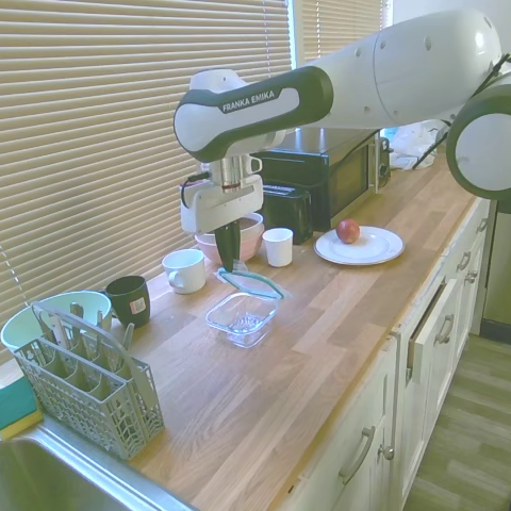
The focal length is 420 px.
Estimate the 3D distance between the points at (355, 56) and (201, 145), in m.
0.233
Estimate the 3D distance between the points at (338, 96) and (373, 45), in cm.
6.4
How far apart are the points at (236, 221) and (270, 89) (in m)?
0.333
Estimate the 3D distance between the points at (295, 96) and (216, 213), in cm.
29.9
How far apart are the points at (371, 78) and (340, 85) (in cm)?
3.5
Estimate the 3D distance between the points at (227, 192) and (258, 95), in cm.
26.4
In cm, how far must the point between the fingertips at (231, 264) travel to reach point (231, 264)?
1.3
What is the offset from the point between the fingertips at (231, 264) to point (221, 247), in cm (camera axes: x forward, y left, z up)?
-2.4, 1.4, 3.3
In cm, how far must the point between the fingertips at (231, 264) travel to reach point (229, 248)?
4.4
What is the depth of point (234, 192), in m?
0.765
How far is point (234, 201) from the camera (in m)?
0.766
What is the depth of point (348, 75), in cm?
47.2
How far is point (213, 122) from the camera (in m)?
0.552
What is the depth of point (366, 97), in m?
0.475
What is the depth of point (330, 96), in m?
0.476
